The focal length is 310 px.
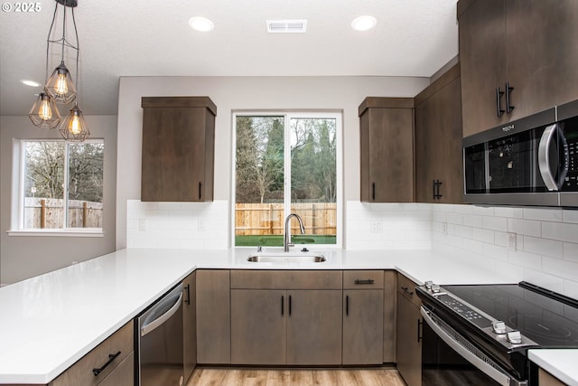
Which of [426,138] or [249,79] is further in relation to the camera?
[249,79]

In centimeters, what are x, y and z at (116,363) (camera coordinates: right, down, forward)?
(-68, 68, 124)

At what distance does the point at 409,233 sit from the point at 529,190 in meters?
1.77

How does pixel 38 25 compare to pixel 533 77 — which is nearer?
pixel 533 77

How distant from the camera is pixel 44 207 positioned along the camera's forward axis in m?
4.16

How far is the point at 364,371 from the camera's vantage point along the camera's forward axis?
2.35 m

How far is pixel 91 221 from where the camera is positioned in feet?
13.7

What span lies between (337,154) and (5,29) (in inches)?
106

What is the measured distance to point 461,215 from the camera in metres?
2.41

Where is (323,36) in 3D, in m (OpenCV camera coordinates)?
(0.25, -1.11, 2.21)

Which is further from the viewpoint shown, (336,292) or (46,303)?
(336,292)

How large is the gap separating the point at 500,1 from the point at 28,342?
2.31 m

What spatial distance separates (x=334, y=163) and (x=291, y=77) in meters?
0.92

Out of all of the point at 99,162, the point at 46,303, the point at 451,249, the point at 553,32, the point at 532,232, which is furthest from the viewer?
the point at 99,162

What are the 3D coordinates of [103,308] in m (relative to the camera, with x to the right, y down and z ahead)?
(-0.79, 0.49, 1.33)

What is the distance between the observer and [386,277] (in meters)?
2.32

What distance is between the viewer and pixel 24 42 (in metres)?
2.28

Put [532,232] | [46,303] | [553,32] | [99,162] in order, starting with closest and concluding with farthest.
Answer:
[553,32] → [46,303] → [532,232] → [99,162]

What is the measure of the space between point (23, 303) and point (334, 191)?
2.40 metres

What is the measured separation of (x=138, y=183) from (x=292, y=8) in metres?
2.04

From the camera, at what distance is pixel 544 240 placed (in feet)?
5.40

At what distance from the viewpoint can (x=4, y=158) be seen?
4113 millimetres

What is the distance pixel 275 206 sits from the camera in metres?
3.08
